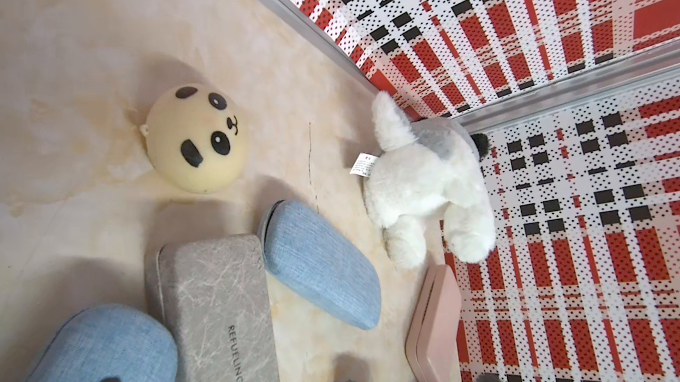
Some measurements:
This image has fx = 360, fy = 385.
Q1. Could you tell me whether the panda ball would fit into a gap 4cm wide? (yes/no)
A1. No.

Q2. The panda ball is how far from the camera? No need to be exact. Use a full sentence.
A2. The distance from the camera to the panda ball is 21cm.

